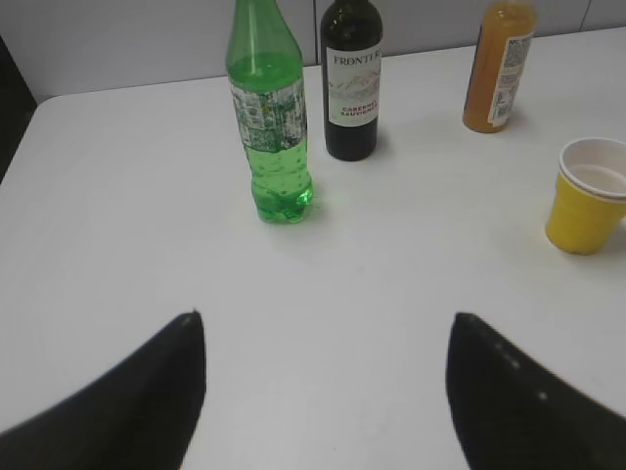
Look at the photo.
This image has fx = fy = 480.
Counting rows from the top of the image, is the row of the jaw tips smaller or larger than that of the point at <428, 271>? Larger.
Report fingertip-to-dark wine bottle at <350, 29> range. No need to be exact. Approximately 0.38 m.
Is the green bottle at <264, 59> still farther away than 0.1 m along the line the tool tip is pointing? Yes.
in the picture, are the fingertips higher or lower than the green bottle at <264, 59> Lower.
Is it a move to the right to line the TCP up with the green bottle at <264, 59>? No.
